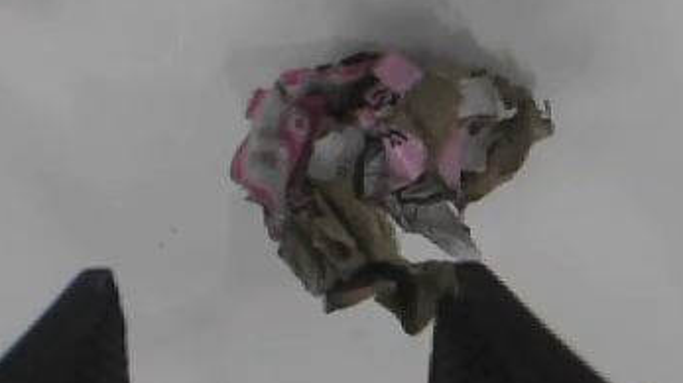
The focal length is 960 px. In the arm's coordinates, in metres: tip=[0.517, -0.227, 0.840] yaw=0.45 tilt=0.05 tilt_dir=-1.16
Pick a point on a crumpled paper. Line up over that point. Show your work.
Crumpled paper: at (382, 172)
Going straight down, the gripper lands at: (270, 166)
Gap right in the image ~ 0.018 m
Gap up in the image ~ -0.006 m
Image right, in the arm's axes = (cos(yaw), sin(yaw)) = (cos(0.45), sin(0.45)) = (0.900, 0.435)
Image up, in the arm's axes = (-sin(yaw), cos(yaw)) = (-0.435, 0.900)
Move = gap right * image right + gap up * image up = 0.018 * (0.900, 0.435) + (-0.006) * (-0.435, 0.900) = (0.019, 0.002) m
New position = tip + move = (0.517, -0.227) + (0.019, 0.002) = (0.536, -0.225) m
Length of the move = sqrt(0.019**2 + 0.002**2) = 0.019 m
Lined up already (within 0.02 m)? 0.019 < 0.02, so yes
